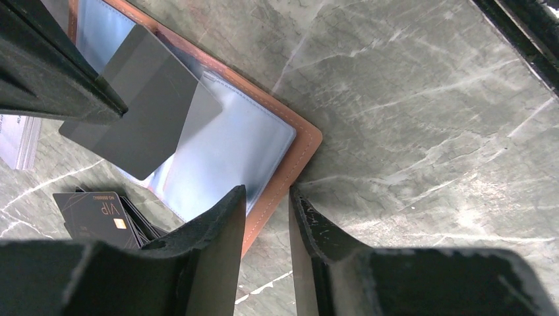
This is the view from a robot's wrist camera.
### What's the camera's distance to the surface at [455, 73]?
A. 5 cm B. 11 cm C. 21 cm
B

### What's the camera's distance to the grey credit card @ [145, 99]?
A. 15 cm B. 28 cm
A

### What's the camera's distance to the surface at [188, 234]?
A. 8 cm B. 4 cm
A

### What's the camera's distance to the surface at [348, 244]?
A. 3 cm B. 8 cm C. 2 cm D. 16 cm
B

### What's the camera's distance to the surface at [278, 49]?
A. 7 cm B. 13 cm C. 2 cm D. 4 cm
B

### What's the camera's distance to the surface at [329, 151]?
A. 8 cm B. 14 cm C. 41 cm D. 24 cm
B

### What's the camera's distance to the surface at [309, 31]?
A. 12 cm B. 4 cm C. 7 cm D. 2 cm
A

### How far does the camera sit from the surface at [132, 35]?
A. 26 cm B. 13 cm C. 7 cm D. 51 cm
B

